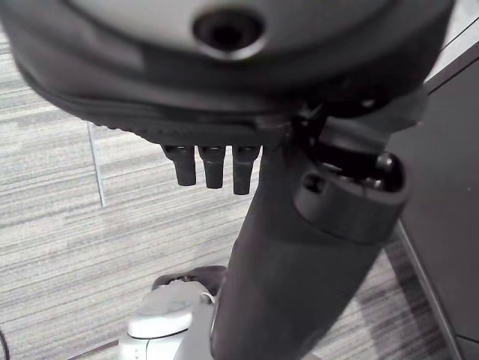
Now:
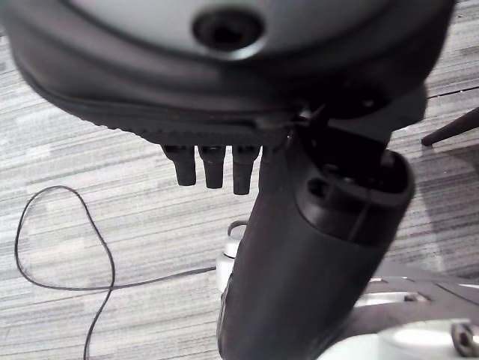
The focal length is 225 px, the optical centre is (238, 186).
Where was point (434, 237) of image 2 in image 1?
out of view
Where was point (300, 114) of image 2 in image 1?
on the gripper
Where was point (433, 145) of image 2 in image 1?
out of view
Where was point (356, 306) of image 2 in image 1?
out of view
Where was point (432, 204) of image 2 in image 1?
out of view
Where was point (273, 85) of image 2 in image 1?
on the gripper
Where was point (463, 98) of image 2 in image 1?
out of view
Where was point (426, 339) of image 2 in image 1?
out of view
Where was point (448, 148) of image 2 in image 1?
out of view
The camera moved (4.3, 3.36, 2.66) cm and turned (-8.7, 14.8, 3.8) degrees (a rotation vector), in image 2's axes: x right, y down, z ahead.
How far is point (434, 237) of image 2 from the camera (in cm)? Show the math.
In image 1: out of view, so can't triangulate
Depth by eye ~ 64.3 cm
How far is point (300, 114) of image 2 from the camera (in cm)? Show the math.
In image 1: it moves with the camera, so can't triangulate
Depth by eye ~ 5.2 cm
